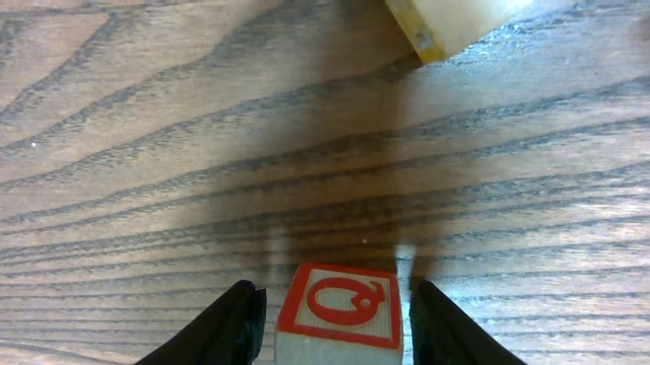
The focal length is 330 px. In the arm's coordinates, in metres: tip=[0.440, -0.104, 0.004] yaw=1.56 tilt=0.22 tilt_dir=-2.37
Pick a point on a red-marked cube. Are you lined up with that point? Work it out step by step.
Red-marked cube: pixel (338, 306)
Spot straight below the gripper: (322, 299)
Gap right in the image ≈ 0.006 m
Gap up in the image ≈ 0.008 m, after correcting for the viewing angle (in raw pixels, the point is below the landing spot)
Image right, in the arm's axes = (cos(yaw), sin(yaw)) = (cos(1.56), sin(1.56)) = (0.011, 1.000)
Image up, in the arm's axes = (-sin(yaw), cos(yaw)) = (-1.000, 0.011)
Move = gap right * image right + gap up * image up = 0.006 * (0.011, 1.000) + 0.008 * (-1.000, 0.011) = (-0.008, 0.006) m
Target = tip + move = (0.440, -0.104) + (-0.008, 0.006) = (0.432, -0.098) m
Distance to move = sqrt((-0.008)^2 + 0.006^2) = 0.010 m
Lined up (within 0.02 m)? 0.010 < 0.02, so yes
